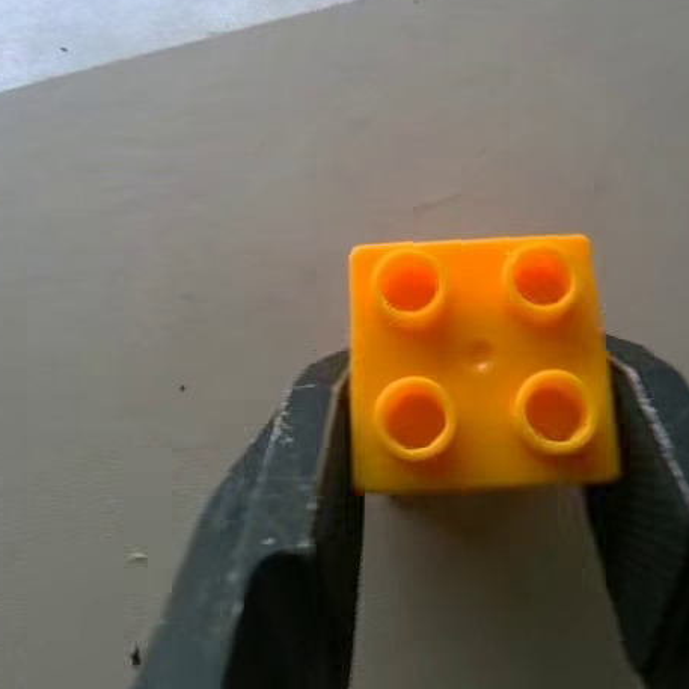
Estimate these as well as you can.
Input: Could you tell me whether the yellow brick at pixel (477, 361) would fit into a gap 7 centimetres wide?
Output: Yep.
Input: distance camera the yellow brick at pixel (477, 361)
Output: The depth is 0.079 metres.
